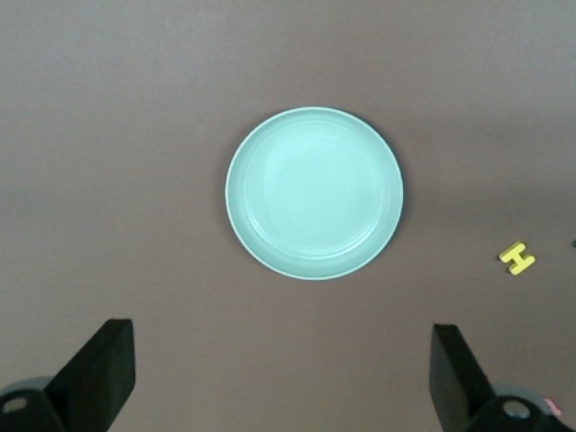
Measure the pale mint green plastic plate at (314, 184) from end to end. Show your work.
Physical size: about 20.1 cm
Edge pixels: (225, 193), (402, 193)
Size in pixels = 402 - 225 = 177 px
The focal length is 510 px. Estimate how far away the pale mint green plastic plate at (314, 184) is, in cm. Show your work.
Depth = focal length * physical size / size in pixels = 510 * 20.1 / 177 = 57.9 cm
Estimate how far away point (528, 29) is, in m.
0.558
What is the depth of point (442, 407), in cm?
13.3
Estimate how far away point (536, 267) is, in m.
0.606
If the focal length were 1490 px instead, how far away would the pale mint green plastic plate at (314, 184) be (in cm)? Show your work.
Depth = focal length * physical size / size in pixels = 1490 * 20.1 / 177 = 169.2 cm
